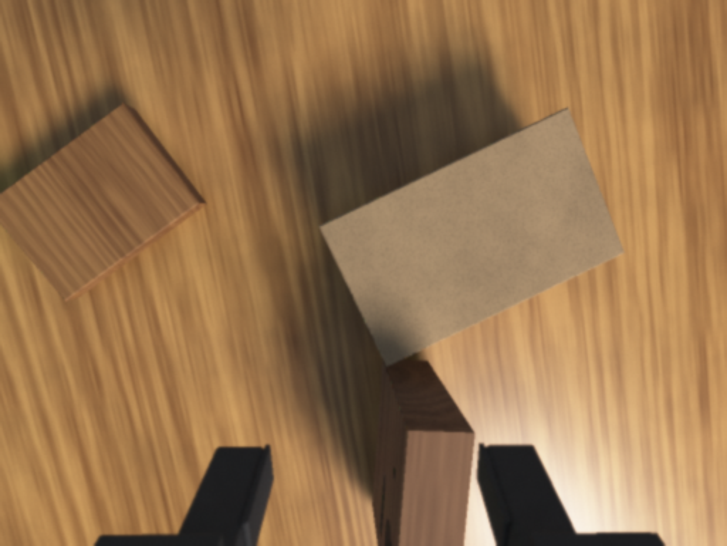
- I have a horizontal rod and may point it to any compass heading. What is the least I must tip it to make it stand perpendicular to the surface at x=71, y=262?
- 90 deg.
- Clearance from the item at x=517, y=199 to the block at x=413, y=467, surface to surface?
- 1.4 centimetres.
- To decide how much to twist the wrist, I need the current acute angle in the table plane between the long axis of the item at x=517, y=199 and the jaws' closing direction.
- 24 deg.
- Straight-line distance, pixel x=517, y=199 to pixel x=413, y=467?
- 14.2 centimetres.
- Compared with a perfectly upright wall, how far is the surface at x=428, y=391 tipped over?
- 0 deg.
